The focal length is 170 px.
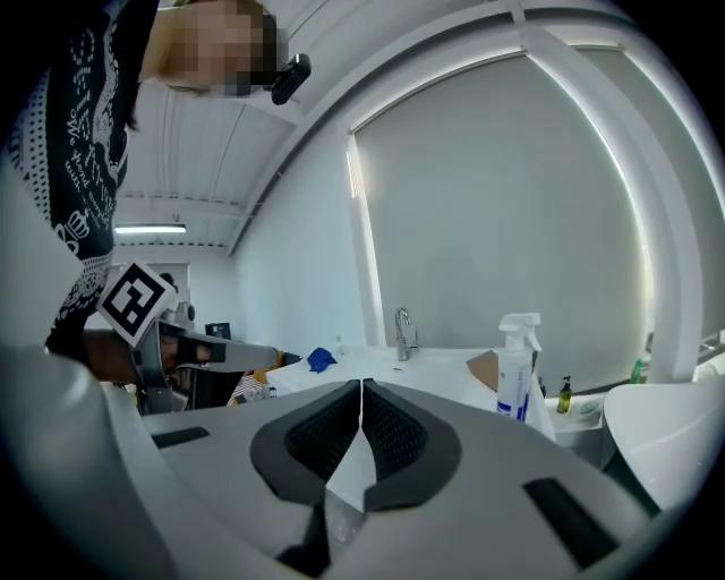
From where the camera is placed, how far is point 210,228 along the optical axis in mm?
2641

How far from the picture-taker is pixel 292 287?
5.062 feet

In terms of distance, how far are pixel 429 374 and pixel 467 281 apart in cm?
49.0

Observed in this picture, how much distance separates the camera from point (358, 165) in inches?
45.69

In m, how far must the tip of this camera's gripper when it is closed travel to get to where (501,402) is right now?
0.321

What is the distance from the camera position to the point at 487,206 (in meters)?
0.669

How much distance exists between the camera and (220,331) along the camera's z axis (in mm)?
2922

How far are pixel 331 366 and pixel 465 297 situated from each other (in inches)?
30.32

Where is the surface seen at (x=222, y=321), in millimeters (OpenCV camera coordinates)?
(-3224, 570, 3214)

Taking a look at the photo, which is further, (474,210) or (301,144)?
(301,144)

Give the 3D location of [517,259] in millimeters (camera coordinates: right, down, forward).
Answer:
(706, -167, 613)

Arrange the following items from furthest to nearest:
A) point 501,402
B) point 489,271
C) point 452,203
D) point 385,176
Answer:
1. point 385,176
2. point 452,203
3. point 489,271
4. point 501,402

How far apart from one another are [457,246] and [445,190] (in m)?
0.325

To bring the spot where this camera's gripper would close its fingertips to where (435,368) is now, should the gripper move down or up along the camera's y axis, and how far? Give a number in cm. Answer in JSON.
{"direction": "down", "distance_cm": 23.7}

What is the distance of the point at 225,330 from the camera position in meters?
2.991

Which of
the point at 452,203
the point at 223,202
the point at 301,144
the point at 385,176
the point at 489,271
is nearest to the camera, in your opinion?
the point at 489,271

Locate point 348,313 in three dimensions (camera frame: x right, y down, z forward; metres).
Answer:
(-0.095, 0.108, 1.063)

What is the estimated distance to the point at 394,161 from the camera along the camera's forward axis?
3.176 feet

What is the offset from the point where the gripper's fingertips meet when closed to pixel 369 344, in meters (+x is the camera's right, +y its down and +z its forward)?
(0.046, 0.241, 0.891)

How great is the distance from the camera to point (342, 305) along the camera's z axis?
109.5cm

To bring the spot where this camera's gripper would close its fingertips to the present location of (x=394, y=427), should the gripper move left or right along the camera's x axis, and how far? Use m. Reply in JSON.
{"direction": "right", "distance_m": 0.023}

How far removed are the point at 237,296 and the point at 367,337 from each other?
387.3 cm

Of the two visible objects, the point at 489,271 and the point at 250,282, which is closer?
the point at 489,271

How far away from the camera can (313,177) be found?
4.294 feet

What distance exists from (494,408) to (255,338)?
310.3cm

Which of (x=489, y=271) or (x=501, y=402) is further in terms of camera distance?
(x=489, y=271)

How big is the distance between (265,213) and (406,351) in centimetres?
247.9
